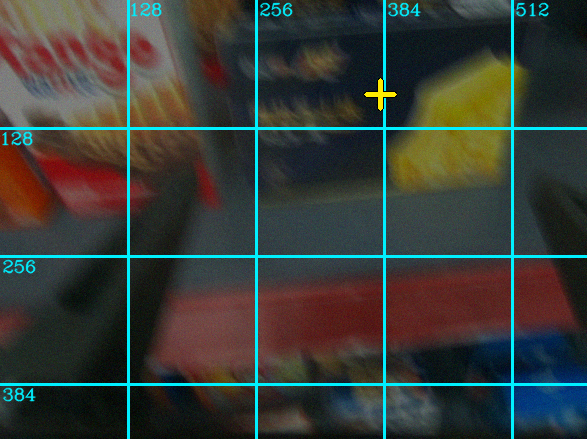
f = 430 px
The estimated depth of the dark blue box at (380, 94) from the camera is 21.7 centimeters.
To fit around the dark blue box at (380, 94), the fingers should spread 9.8 centimeters.
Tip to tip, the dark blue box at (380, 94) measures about 14.9 centimeters.
